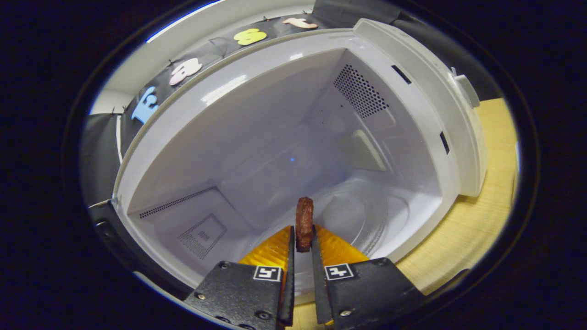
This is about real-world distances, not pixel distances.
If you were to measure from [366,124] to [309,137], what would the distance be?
175 millimetres

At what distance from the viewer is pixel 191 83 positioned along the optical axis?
0.201 feet

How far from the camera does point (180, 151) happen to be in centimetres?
8.7

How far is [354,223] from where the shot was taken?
160 mm

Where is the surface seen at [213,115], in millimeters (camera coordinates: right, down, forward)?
(-53, -39, 80)

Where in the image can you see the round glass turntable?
[366, 216]

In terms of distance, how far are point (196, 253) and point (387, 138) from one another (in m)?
0.295

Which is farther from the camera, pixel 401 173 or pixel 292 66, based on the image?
pixel 401 173

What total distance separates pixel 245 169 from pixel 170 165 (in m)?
0.214

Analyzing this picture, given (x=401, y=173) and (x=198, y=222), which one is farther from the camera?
(x=198, y=222)

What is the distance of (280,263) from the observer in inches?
2.85

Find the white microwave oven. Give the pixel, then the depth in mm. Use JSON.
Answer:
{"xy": [293, 151], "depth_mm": 308}

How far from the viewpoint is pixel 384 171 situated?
16.3 cm

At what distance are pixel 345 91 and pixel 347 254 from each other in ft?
0.531

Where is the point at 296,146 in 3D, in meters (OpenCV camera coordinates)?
(0.003, -0.051, 0.307)

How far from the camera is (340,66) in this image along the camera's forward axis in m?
0.097

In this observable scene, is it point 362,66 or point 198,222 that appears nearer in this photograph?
point 362,66

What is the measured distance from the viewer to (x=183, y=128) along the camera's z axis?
0.218ft

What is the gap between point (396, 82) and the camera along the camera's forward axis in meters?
0.071
